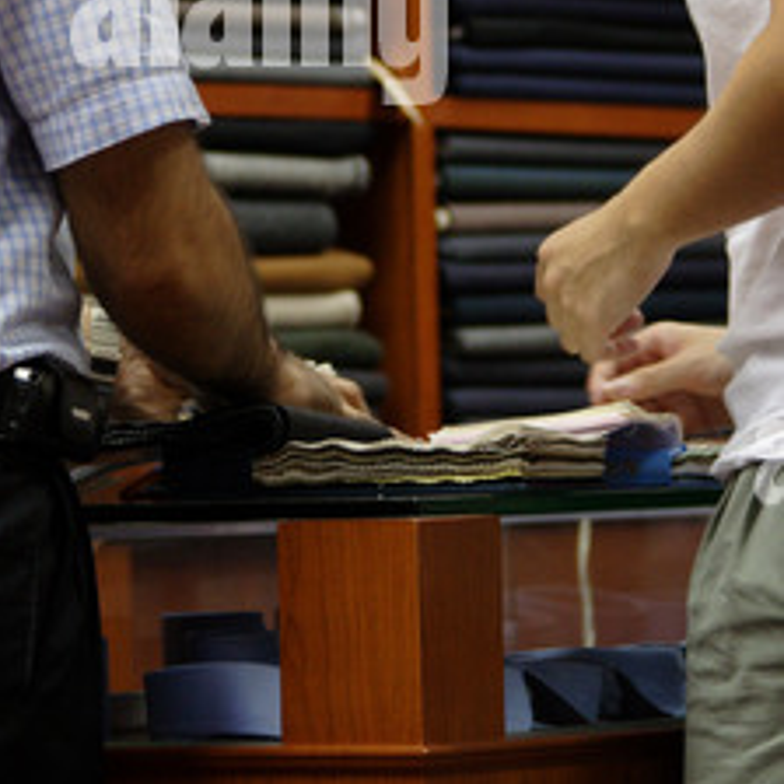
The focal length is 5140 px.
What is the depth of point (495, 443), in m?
3.132
